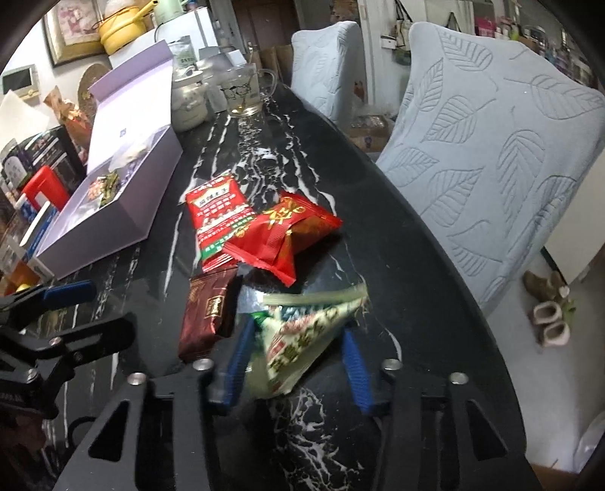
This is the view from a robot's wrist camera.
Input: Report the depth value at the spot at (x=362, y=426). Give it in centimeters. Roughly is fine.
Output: 9 cm.
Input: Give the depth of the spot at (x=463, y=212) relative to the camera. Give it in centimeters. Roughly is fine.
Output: 31 cm.
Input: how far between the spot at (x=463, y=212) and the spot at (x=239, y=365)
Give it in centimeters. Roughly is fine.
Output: 39 cm.
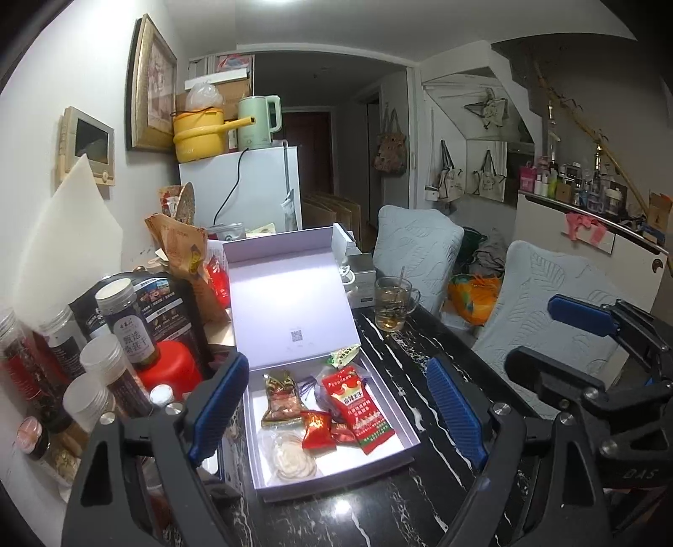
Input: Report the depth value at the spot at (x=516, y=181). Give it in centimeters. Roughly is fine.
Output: 201 cm.
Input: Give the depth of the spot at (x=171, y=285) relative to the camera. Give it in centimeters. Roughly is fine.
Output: 37 cm.
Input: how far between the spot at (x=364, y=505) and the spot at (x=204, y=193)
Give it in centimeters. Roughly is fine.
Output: 110 cm.
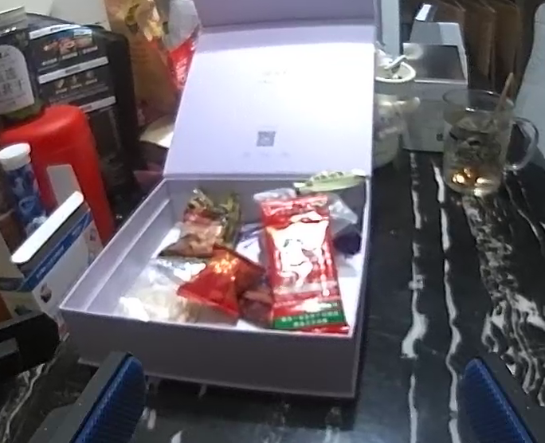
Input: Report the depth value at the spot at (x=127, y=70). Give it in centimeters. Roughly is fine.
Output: 55 cm.
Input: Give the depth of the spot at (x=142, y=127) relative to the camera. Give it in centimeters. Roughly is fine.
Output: 66 cm.
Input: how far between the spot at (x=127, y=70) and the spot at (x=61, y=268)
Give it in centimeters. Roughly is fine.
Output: 26 cm.
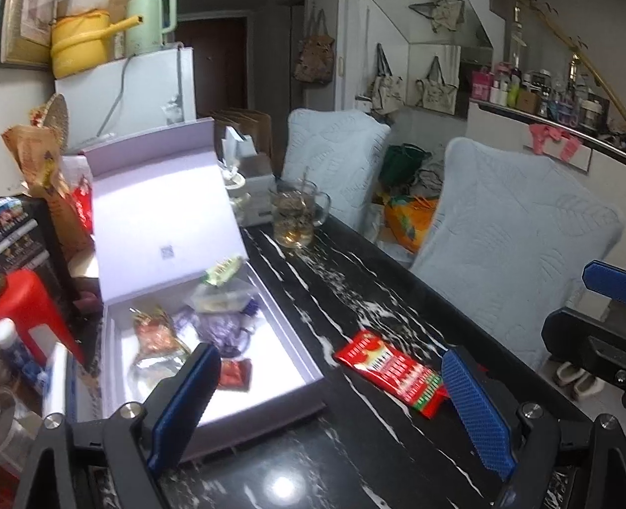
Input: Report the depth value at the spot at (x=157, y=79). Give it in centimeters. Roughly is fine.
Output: 81 cm.
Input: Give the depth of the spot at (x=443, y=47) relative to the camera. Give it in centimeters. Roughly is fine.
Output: 200 cm.
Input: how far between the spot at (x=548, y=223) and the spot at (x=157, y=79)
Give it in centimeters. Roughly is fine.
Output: 118 cm.
